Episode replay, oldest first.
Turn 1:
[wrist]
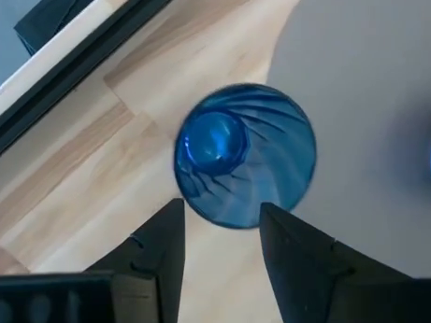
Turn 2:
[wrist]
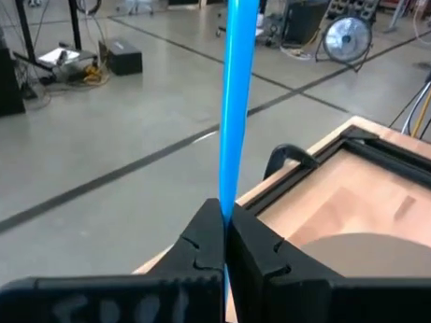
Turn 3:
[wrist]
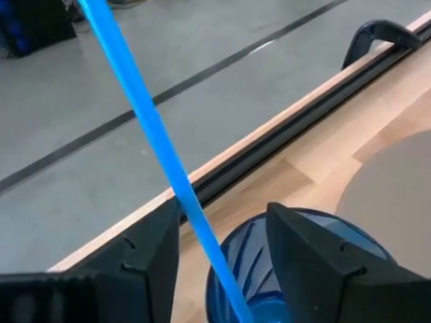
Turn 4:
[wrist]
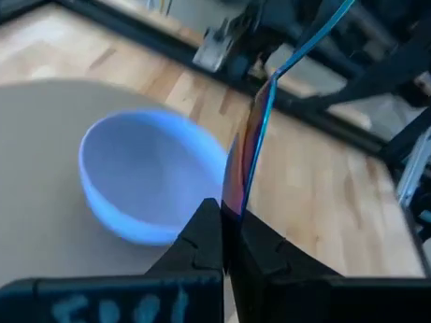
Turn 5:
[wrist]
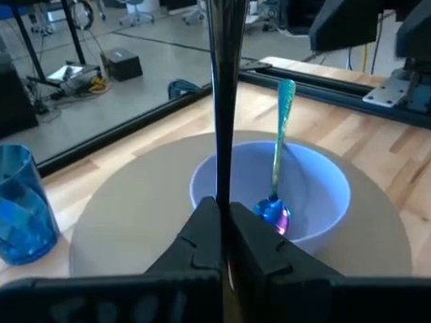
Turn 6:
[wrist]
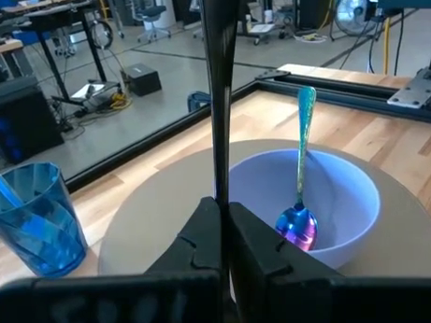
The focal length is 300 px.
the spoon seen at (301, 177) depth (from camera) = 343 mm
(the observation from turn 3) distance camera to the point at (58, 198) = 1333 mm
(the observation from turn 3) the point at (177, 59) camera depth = 1995 mm
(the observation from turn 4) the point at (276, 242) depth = 75 mm
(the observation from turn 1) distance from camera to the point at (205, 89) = 283 mm
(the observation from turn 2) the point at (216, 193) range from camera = 1751 mm
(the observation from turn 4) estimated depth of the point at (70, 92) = 405 mm
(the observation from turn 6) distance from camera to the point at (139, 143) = 545 mm
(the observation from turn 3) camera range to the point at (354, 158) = 323 mm
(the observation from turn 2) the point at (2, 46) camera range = 1982 mm
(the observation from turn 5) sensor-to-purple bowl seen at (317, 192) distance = 331 mm
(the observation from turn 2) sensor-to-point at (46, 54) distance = 2746 mm
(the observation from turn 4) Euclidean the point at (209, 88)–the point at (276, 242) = 511 mm
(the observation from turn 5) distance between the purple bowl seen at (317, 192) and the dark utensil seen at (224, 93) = 268 mm
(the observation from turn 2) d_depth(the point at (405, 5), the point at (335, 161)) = 4363 mm
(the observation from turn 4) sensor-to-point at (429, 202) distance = 667 mm
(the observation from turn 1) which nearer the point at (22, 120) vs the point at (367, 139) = the point at (22, 120)
